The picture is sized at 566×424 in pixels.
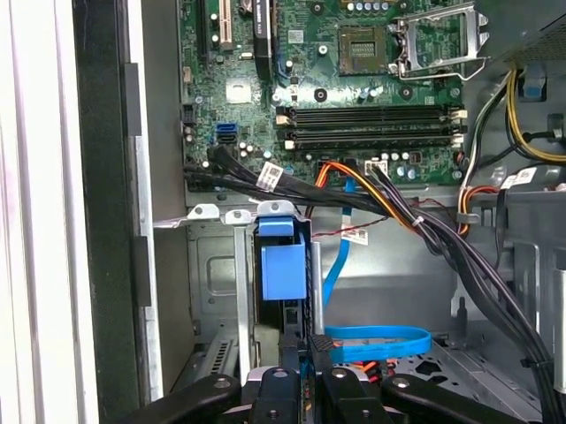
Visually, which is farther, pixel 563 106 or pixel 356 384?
pixel 563 106

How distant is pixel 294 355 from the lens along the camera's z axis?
5.33 inches

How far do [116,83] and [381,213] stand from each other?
0.193 metres

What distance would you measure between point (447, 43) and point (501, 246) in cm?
18.4

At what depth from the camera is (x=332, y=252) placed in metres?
0.331

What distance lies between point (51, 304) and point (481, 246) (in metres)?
0.380

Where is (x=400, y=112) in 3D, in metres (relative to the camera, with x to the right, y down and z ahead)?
(0.103, -0.089, 0.303)

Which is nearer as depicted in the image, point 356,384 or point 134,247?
point 356,384

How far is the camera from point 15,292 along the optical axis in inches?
12.90

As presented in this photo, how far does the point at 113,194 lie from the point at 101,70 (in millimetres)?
54

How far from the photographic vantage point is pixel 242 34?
302mm

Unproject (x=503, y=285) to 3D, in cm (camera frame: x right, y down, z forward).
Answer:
(14.3, 4.5, 22.2)

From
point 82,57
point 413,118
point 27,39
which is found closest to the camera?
point 82,57

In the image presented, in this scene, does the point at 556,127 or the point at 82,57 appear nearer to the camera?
the point at 82,57

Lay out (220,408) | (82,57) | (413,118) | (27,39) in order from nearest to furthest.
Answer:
1. (220,408)
2. (82,57)
3. (413,118)
4. (27,39)

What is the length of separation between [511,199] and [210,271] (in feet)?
0.818

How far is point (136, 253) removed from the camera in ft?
0.511

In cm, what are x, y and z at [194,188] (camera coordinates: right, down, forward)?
(-7.6, -2.4, 30.8)

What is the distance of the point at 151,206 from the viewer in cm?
15.9

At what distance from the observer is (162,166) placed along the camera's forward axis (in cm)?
24.0

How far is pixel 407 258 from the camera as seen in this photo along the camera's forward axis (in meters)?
0.331

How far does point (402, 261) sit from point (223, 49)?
0.823ft

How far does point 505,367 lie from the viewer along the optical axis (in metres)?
0.267
